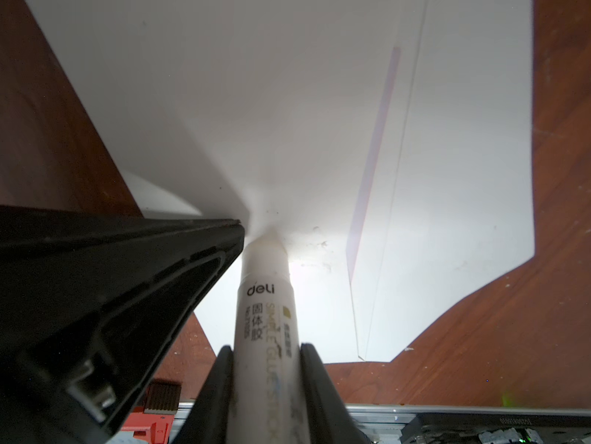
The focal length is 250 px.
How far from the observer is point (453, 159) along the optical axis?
0.344 feet

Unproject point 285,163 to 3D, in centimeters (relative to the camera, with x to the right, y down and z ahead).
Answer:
(-0.5, -2.2, 9.9)

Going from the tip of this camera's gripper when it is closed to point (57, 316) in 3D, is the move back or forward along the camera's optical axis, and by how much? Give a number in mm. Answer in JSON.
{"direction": "back", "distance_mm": 47}

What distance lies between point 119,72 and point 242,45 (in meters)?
0.04

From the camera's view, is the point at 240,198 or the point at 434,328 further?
the point at 434,328

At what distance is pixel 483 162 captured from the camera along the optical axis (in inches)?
4.22

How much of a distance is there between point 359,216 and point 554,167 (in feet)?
0.25

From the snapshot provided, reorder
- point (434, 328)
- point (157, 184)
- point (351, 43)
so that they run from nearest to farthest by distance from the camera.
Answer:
point (351, 43) < point (157, 184) < point (434, 328)

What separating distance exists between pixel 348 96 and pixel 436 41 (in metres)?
0.03

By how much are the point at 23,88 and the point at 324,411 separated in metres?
0.13

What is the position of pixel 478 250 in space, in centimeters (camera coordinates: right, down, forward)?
(9.1, 1.3, 13.8)

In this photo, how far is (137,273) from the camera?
0.07 metres

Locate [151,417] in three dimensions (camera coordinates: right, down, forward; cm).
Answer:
(-12.3, 15.5, 20.1)

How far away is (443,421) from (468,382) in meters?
0.07

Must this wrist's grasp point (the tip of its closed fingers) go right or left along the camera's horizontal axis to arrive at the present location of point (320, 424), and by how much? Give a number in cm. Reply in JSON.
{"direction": "right", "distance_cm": 1.8}

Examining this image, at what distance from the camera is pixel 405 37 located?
0.08m

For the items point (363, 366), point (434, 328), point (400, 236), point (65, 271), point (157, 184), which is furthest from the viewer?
point (363, 366)

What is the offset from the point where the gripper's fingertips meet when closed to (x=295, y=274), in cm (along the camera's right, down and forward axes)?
(1.1, -2.2, 4.3)

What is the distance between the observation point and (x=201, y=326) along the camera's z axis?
0.16m

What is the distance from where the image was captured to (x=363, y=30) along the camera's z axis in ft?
0.25

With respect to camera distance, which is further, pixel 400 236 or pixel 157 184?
pixel 400 236

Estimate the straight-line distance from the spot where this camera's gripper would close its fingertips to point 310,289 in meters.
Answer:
0.06

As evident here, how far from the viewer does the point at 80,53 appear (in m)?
0.07

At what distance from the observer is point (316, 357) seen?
0.276ft

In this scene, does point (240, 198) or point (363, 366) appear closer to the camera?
point (240, 198)

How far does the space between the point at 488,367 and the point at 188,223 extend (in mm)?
260

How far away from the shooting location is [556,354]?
0.709 ft
